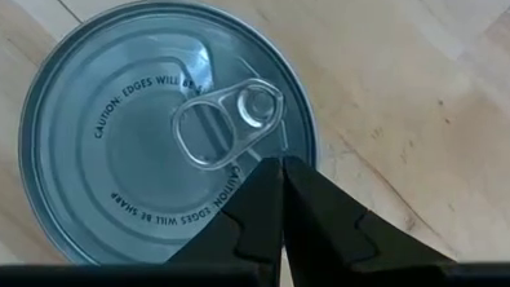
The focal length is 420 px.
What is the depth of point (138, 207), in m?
0.124
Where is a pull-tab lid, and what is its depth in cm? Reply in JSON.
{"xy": [165, 100], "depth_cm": 12.3}
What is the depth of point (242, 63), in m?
0.123
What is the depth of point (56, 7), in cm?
15.0
